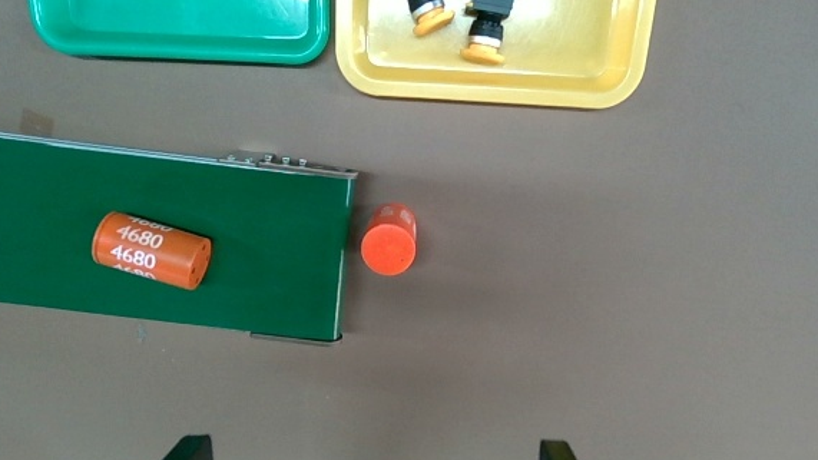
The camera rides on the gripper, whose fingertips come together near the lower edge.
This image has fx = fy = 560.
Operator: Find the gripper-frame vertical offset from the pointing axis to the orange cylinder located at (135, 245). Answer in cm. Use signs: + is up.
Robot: 3.1
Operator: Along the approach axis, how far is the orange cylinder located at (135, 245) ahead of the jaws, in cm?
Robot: 29.6
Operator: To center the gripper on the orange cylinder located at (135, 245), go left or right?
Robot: left
